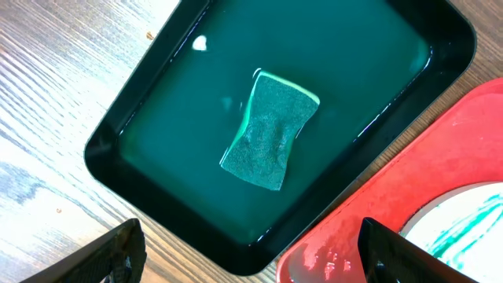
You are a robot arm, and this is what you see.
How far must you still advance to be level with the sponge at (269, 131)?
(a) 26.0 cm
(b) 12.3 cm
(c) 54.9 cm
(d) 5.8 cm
b
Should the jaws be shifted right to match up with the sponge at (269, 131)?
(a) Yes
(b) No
a
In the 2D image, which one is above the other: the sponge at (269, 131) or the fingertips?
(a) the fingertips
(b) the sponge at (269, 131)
b
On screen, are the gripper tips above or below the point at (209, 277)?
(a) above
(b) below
a
